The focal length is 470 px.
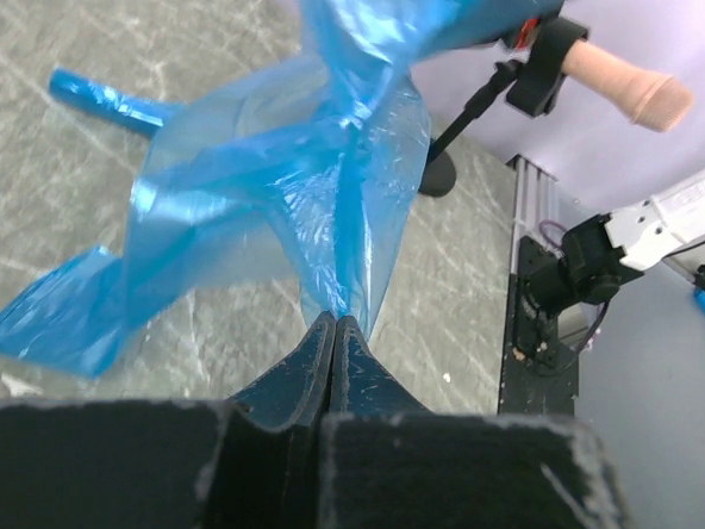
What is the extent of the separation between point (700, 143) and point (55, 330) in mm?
883

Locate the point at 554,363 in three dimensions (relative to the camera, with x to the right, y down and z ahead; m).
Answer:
(0.260, 0.128, 0.593)

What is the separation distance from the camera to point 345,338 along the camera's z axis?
0.387ft

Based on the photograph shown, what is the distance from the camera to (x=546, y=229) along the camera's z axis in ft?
2.435

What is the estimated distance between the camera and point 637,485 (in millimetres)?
569

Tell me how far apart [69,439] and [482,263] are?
0.630 meters

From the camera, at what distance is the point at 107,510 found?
0.030 metres

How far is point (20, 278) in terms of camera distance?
14.02 inches

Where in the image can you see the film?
(301, 195)

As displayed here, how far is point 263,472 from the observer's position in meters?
0.048

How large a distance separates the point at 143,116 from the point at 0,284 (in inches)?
7.81

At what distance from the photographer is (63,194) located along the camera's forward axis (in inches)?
15.81

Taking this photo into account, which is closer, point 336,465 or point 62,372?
point 336,465

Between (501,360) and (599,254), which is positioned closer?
(599,254)

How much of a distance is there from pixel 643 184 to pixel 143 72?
78.8 centimetres

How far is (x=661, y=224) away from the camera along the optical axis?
476mm

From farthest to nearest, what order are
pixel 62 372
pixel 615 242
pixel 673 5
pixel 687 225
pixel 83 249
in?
pixel 673 5, pixel 615 242, pixel 687 225, pixel 83 249, pixel 62 372

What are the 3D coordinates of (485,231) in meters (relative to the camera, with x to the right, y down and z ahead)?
(0.191, -0.047, 0.667)
